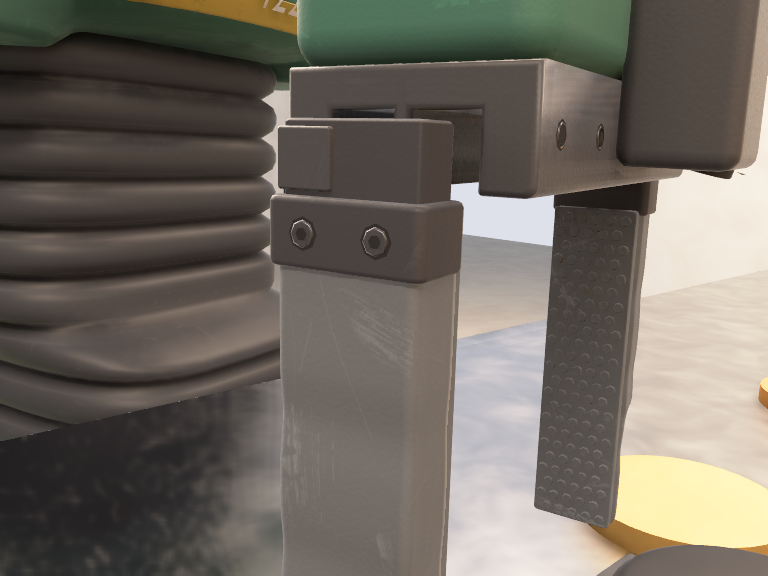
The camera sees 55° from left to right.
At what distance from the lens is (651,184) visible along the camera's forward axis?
21.0 centimetres

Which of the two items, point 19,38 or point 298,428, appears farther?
point 19,38

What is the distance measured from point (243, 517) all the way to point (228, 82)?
0.447 m

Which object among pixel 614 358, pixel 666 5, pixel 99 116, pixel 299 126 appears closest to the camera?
pixel 299 126

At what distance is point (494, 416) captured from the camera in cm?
55.9

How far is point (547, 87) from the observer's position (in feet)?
0.348

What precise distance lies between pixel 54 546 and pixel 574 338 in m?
0.279

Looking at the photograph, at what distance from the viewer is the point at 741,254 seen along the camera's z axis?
4.553m

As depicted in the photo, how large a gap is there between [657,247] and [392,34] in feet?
16.949

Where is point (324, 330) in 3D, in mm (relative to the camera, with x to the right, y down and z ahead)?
(-9, 6, 112)

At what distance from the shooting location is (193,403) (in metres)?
0.563

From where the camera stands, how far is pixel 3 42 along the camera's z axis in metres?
0.539

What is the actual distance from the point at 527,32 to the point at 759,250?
4.922 m

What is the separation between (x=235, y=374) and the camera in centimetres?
65.6

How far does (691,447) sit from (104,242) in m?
0.479

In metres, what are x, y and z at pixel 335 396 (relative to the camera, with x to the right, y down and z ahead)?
(-0.007, 0.017, 0.114)

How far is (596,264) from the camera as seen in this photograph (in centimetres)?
21.5

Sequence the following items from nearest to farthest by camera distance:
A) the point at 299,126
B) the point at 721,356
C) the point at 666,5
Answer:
the point at 299,126 → the point at 666,5 → the point at 721,356

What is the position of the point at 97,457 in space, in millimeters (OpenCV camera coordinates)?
(-179, 106, 461)

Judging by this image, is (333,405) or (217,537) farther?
(217,537)

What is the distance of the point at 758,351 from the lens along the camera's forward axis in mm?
783

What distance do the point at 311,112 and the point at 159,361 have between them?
516 millimetres
